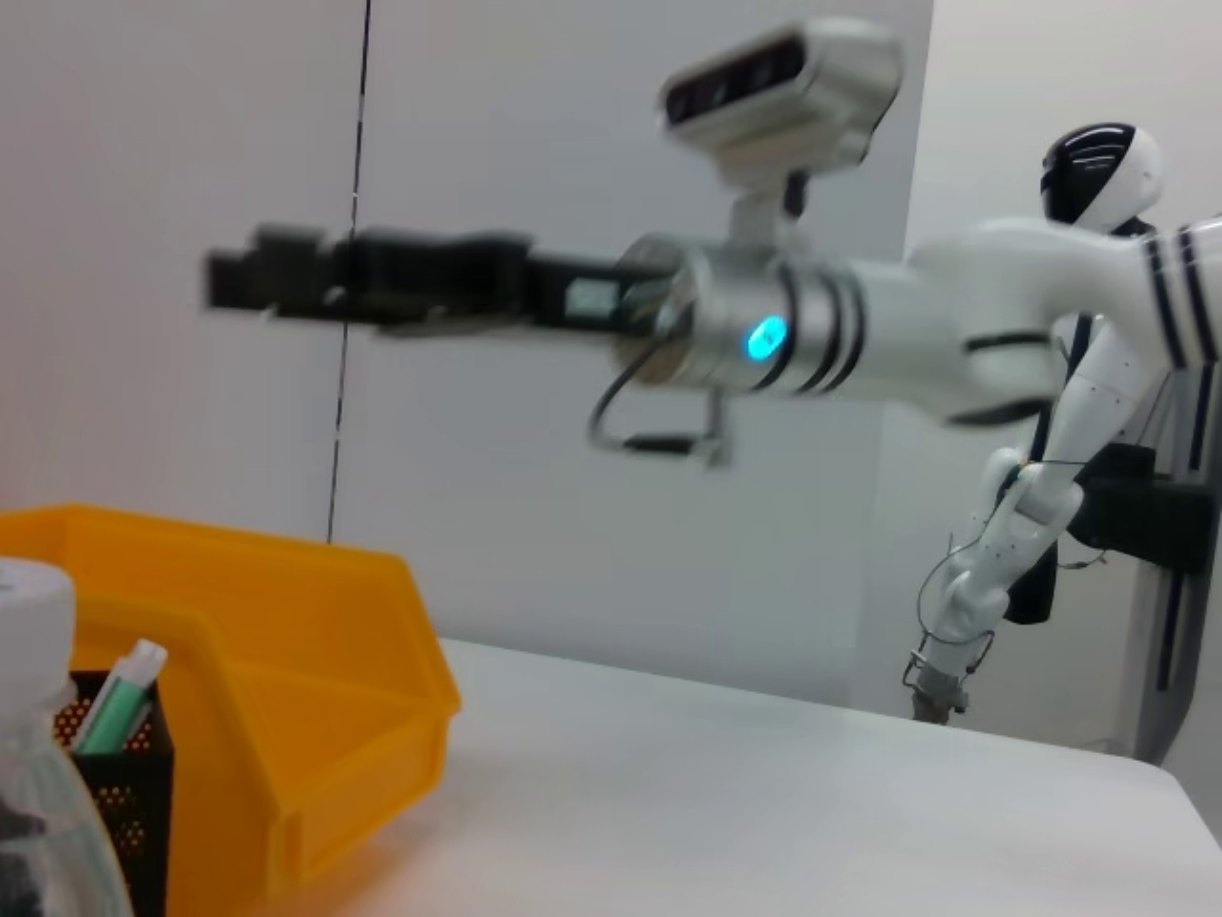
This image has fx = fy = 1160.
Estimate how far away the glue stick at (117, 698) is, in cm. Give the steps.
Real span ≈ 1.5 cm
Opposite edges: (99, 689), (146, 714)
Span in the image = √((146 − 99)² + (714 − 689)²) = 53 px
Distance from the camera = focal length × real span ÷ span in the image = 1160 × 1.5 ÷ 53 = 32.8 cm
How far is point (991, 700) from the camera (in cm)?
251.2
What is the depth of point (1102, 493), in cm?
199.7
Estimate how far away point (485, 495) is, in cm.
86.3
